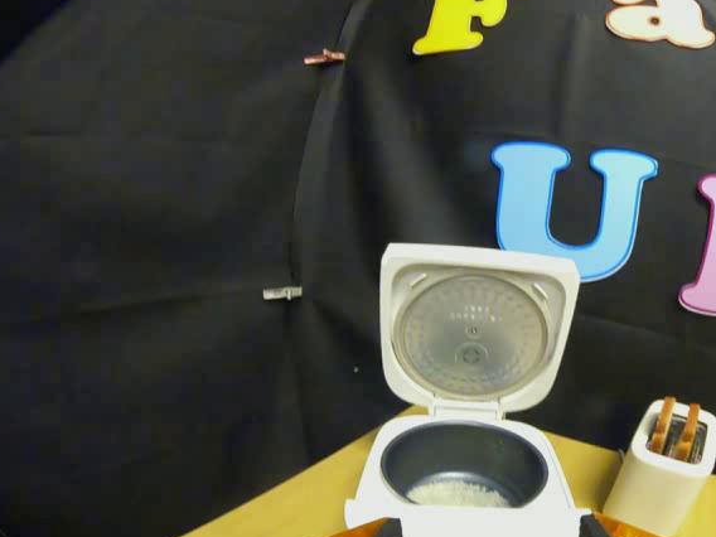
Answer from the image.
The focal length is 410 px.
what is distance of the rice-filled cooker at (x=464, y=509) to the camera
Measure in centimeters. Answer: Estimated at 27.0 centimeters.
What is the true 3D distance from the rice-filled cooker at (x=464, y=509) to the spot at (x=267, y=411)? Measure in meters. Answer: About 0.845 meters, straight-line.
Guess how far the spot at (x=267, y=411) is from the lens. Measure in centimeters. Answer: Maybe 101.9 centimeters.
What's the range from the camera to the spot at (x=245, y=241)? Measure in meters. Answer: Close to 0.957 meters.
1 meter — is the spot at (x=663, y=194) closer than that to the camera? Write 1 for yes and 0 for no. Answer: 1
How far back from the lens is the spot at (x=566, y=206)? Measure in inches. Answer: Somewhere near 27.3 inches.
